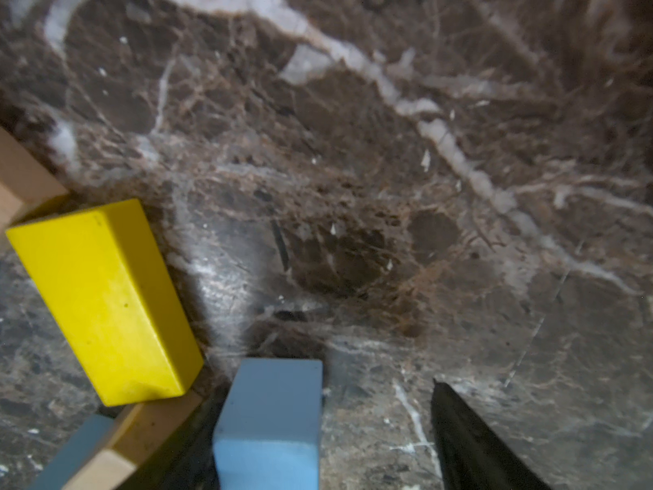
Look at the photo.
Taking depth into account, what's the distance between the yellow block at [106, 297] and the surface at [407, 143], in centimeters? 10 cm
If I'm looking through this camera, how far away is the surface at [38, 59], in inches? 3 in
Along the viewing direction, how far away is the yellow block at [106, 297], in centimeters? 8 cm
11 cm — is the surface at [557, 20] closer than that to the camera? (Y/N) Y
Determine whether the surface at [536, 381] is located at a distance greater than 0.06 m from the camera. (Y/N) Y
